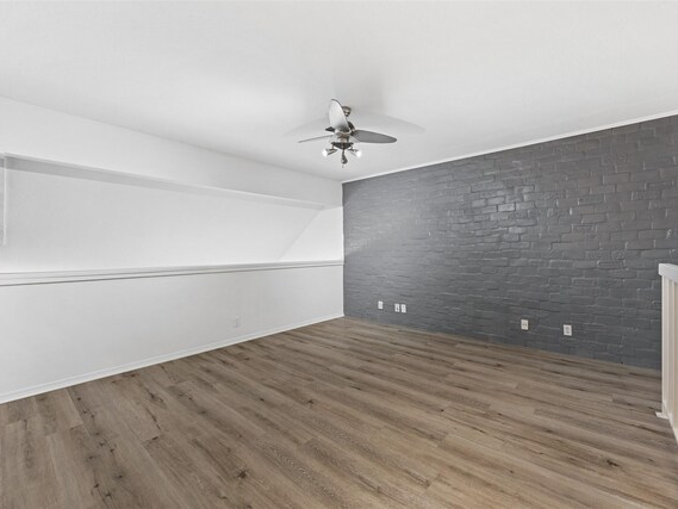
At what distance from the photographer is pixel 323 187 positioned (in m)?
4.90

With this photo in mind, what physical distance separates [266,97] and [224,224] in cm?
218

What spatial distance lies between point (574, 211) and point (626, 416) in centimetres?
198

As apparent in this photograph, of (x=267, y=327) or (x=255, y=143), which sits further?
(x=267, y=327)

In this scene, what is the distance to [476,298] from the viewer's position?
12.5 ft

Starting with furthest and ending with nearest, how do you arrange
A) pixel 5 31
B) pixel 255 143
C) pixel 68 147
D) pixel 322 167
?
1. pixel 322 167
2. pixel 255 143
3. pixel 68 147
4. pixel 5 31

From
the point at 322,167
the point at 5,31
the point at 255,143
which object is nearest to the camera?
the point at 5,31

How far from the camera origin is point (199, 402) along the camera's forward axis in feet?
7.99

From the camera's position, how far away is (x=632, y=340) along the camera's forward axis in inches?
111

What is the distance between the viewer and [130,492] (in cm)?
155

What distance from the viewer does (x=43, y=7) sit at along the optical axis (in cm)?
153

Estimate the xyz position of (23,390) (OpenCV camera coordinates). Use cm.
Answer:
(-260, 112, 262)

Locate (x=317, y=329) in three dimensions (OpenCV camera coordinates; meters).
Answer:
(-0.31, 1.12, 4.57)

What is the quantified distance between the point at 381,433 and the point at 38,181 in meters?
3.42

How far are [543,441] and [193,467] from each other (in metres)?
2.05

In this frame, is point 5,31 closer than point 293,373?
Yes

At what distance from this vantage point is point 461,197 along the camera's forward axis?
12.8ft

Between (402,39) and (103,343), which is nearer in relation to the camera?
(402,39)

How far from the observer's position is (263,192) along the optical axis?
402cm

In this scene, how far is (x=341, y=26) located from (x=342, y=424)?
2.40 meters

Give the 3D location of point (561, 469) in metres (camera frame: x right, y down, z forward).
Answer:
(1.19, 1.14, 1.58)

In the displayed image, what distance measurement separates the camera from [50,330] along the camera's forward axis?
277 centimetres

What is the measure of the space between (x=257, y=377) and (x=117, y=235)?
2.10 meters
